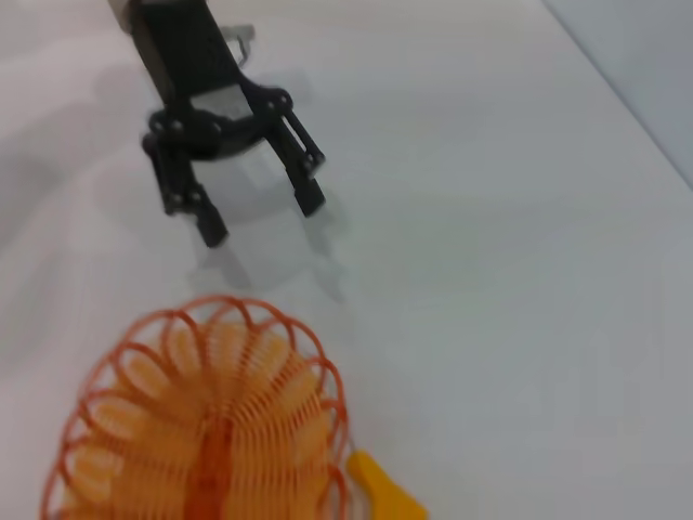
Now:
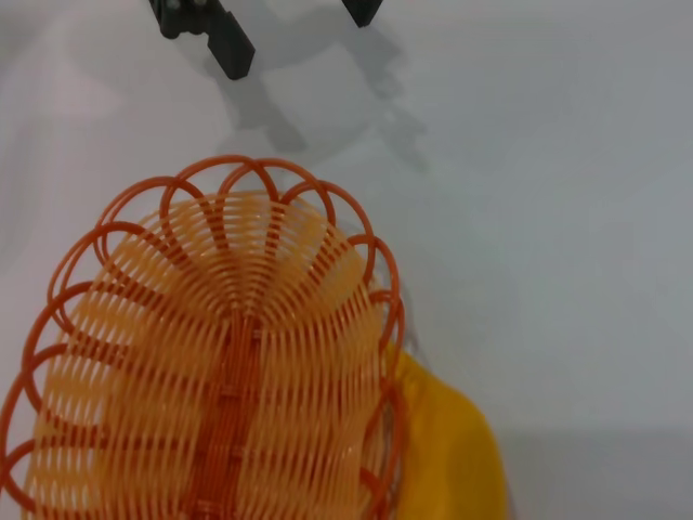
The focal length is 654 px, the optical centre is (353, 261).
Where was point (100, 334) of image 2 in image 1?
[114, 429]
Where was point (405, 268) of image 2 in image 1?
[349, 388]
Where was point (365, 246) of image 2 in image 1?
[318, 366]
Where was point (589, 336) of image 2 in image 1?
[484, 449]
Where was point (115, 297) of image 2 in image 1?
[125, 401]
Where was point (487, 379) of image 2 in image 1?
[407, 479]
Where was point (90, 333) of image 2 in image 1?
[107, 428]
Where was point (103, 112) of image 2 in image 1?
[117, 250]
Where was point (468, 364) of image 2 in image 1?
[393, 467]
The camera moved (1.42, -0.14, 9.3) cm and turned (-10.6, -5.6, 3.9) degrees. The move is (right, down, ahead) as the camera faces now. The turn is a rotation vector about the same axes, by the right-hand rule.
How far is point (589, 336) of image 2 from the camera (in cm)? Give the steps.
Match in image 1: (484, 449)
Lens distortion: small
Corrected for the turn = (484, 449) rotated by (10.6, 5.6, -3.9) degrees = (555, 315)
Shift in x = 555 − 589 = -34 px
Pixels from centre = 555 − 353 = 202 px
Depth = (focal length × move right − pixels from centre × move ahead) / shift = (654 × 1.42 − 202 × 9.3) / (-34) = (928.68 − 1878.6) / (-34) = -949.92 / (-34) = 27.9 cm
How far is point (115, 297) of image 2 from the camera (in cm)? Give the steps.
Match in image 1: (125, 401)
Lens distortion: small
Corrected for the turn = (125, 401) rotated by (10.6, 5.6, -3.9) degrees = (204, 288)
Shift in x = 204 − 115 = 89 px
Pixels from centre = 204 − 353 = -149 px
Depth = (focal length × move right − pixels from centre × move ahead) / shift = (654 × 1.42 − (-149) × 9.3) / 89 = (928.68 − (-1385.7)) / 89 = 2314.38 / 89 = 26.0 cm
